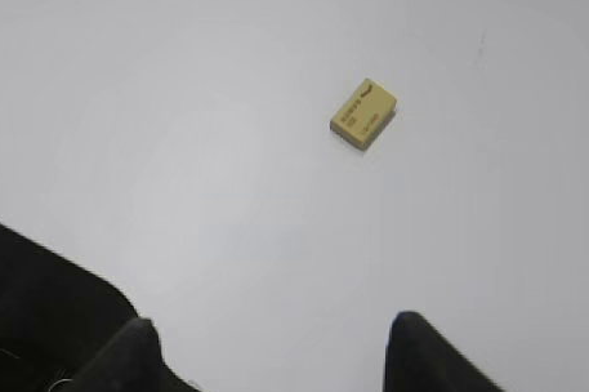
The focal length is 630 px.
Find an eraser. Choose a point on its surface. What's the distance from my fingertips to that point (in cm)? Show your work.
Where the fingertips would meet: at (277, 362), depth: about 12.1 cm
Eraser: at (365, 115), depth: about 33.0 cm
Forward = object depth - fingertip depth = 33.0 - 12.1 = 20.9 cm
Right of the fingertips: about 4.4 cm
Down from the fingertips: about -8.5 cm
Straight-line distance = sqrt(forward^2 + right^2 + down^2) = sqrt(20.9^2 + 4.4^2 + (-8.5)^2) = 23.0 cm
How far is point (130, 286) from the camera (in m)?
0.314
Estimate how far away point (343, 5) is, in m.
0.361
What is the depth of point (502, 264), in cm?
31.9
